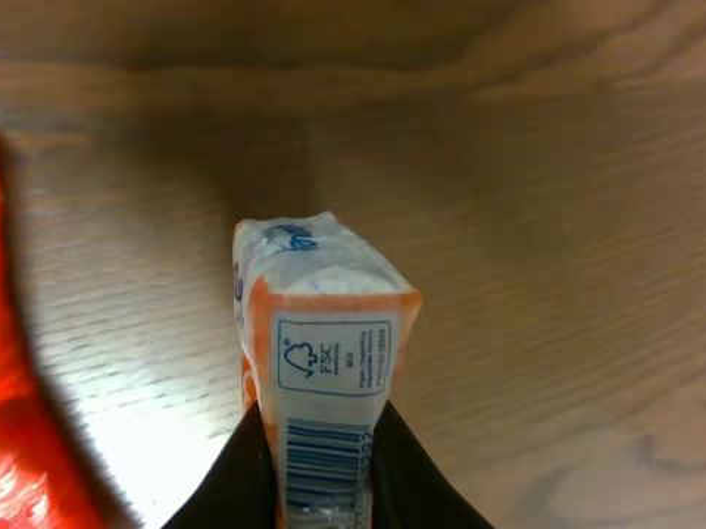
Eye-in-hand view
how far apart the spot at [412, 109] and the spot at [253, 85]
I need it in cm. Roughly is fine.
Answer:
6 cm.
how much behind the spot at [350, 401] is the spot at [403, 65]
I need it in cm. Roughly is fine.
Answer:
11 cm.
How far away from the viewer does the spot at [349, 479] sit? I need it in cm. Roughly is fine.
Answer:
8 cm.
What's the camera depth reading for the spot at [412, 109]? I need it in cm. Roughly is fine.
Answer:
18 cm.
What is the depth value of the spot at [253, 85]? I need it in cm. Roughly is fine.
Answer:
16 cm.
Hey, which is nearer the camera, the spot at [689, 406] or the spot at [589, 324]?
Answer:
The spot at [589, 324].
